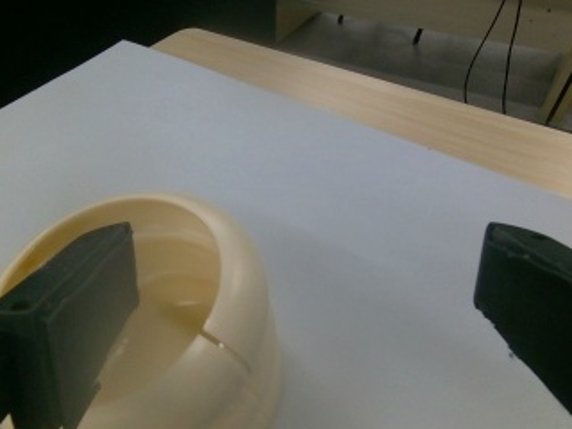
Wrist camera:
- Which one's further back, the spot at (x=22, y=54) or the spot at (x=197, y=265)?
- The spot at (x=22, y=54)
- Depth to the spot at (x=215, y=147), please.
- 12.8 inches
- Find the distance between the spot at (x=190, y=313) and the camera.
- 8.8 inches
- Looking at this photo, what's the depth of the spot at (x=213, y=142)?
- 13.0 inches
